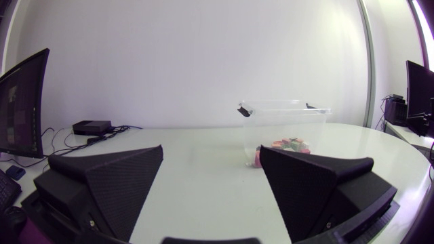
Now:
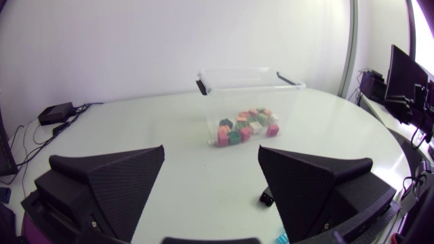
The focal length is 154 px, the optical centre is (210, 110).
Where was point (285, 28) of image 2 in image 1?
[311, 65]
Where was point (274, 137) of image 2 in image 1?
hidden
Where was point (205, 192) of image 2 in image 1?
[242, 203]
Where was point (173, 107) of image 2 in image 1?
[211, 137]
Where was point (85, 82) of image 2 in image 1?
[127, 105]
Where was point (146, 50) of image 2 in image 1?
[189, 84]
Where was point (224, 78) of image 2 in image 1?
[261, 109]
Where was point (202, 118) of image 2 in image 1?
[239, 146]
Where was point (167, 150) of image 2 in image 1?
[207, 168]
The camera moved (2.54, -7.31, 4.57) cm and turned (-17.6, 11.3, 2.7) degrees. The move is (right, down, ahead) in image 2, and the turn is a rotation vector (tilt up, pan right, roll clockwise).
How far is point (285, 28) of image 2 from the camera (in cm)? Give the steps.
Same point in image 1: (311, 65)
Lens distortion: too large to triangulate
Depth ≈ 70.8 cm
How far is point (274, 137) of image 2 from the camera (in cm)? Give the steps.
Same point in image 1: hidden, so can't triangulate
Depth ≈ 45.1 cm
